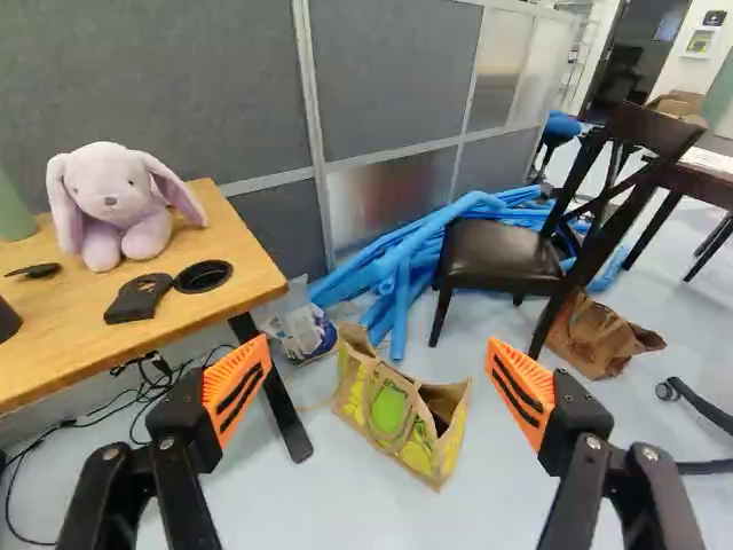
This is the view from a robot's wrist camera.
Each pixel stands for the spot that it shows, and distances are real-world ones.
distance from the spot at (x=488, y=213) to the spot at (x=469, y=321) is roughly 0.70 meters
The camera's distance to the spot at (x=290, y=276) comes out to 1.26 meters.
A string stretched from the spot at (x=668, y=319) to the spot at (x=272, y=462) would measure 1.93 meters.
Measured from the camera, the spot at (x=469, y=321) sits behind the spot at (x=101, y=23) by 0.78 meters.
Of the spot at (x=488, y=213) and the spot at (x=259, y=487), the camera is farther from the spot at (x=488, y=213).
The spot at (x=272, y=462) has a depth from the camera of 0.89 meters.
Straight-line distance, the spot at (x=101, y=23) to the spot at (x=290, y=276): 0.90 meters.
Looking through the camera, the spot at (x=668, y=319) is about 1.37 meters away.
